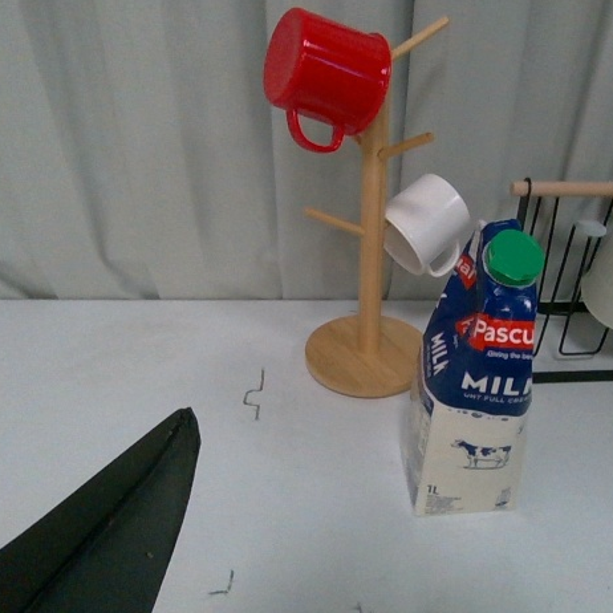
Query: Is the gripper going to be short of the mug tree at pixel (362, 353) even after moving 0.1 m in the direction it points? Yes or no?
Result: yes
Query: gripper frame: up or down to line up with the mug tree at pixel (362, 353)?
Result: down
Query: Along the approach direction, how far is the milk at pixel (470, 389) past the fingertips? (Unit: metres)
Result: 0.161
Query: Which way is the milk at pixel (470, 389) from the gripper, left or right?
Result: right
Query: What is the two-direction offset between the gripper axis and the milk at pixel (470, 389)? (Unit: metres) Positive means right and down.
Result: (0.057, 0.126)
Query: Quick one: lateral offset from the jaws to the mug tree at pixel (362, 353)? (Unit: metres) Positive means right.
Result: -0.002
